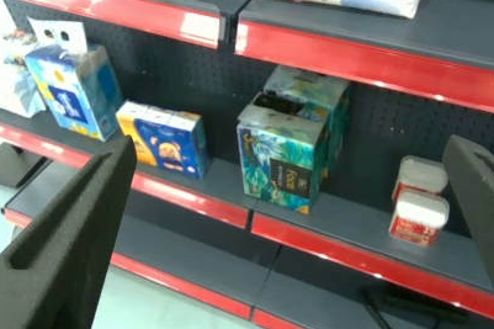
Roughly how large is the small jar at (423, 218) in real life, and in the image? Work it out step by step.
True size ≈ 8.0 cm
Endpoints: (394, 210), (444, 225)
Size in the image = √((444 − 394)² + (225 − 210)²) = 52 px
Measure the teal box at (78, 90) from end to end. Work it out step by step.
True size ≈ 18.2 cm
Endpoints: (63, 48), (96, 138)
Size in the image = √((96 − 63)² + (138 − 48)²) = 96 px
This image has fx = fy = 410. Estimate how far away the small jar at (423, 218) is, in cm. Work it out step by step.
Distance = focal length × true size / size in the image = 410 × 8.0 / 52 = 63.1 cm
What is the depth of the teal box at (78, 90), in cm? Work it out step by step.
Distance = focal length × true size / size in the image = 410 × 18.2 / 96 = 77.7 cm
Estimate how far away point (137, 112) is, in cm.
71.2
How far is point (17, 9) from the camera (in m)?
1.01
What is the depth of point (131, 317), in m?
1.08
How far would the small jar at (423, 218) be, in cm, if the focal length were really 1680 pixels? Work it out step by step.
Distance = focal length × true size / size in the image = 1680 × 8.0 / 52 = 258.5 cm
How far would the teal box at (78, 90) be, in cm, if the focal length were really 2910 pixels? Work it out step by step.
Distance = focal length × true size / size in the image = 2910 × 18.2 / 96 = 551.7 cm
